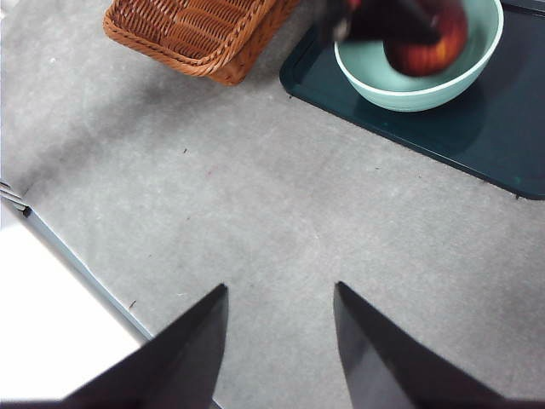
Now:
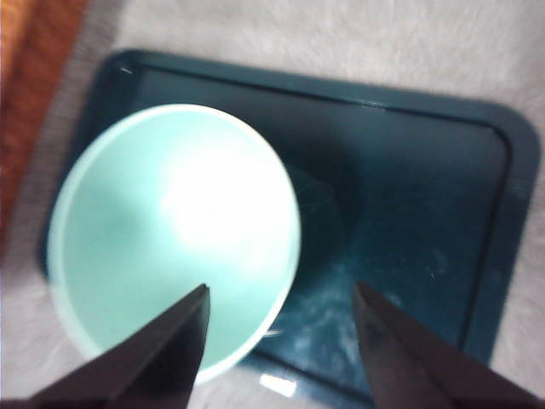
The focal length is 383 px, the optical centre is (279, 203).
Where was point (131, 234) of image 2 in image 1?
[363, 55]
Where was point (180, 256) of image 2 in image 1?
[384, 82]
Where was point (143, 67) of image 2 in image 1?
out of view
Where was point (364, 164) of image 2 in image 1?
[529, 46]
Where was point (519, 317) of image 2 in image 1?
out of view
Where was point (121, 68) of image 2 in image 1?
out of view
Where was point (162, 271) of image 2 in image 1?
[372, 84]
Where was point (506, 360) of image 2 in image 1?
out of view
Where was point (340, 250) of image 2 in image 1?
[501, 90]
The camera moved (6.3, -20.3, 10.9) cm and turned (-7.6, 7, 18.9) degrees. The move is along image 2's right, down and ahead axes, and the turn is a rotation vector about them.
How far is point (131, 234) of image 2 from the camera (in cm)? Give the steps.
Match in image 1: (363, 55)
Lens distortion: small
Corrected for the turn = (363, 55) rotated by (7.6, -7, -18.9) degrees = (256, -17)
Shift in y = -17 - 234 = -251 px
Pixels from centre = -17 - 203 = -220 px
Depth = (focal length * move down - pixels from centre * move ahead) / shift = (383 * (-20.3) - (-220) * 10.9) / (-251) = (-7774.9 - (-2398)) / (-251) = -5376.9 / (-251) = 21.4 cm
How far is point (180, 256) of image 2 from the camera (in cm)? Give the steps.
Match in image 1: (384, 82)
Lens distortion: small
Corrected for the turn = (384, 82) rotated by (7.6, -7, -18.9) degrees = (286, 6)
Shift in y = 6 - 256 = -250 px
Pixels from centre = 6 - 203 = -197 px
Depth = (focal length * move down - pixels from centre * move ahead) / shift = (383 * (-20.3) - (-197) * 10.9) / (-250) = (-7774.9 - (-2147.3)) / (-250) = -5627.6 / (-250) = 22.5 cm
